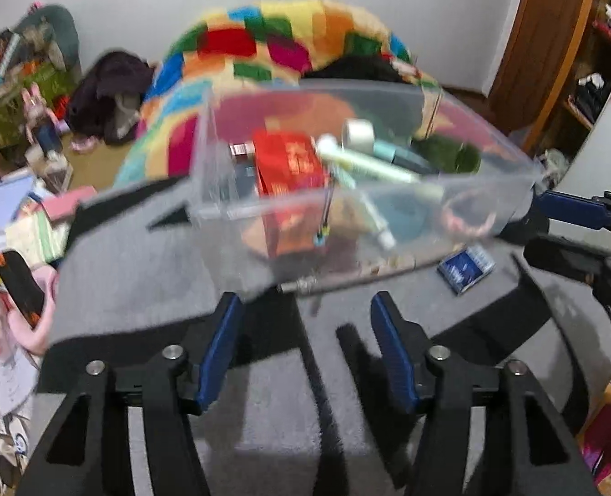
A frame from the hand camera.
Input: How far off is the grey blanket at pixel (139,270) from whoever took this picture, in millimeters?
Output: approximately 168 millimeters
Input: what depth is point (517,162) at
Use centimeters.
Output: approximately 18.5 centimeters
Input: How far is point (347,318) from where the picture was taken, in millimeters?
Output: approximately 165 millimeters
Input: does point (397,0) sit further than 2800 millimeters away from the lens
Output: nope
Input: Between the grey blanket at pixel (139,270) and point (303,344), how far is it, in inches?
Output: approximately 4.7 inches
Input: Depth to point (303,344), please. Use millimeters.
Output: approximately 153 millimeters
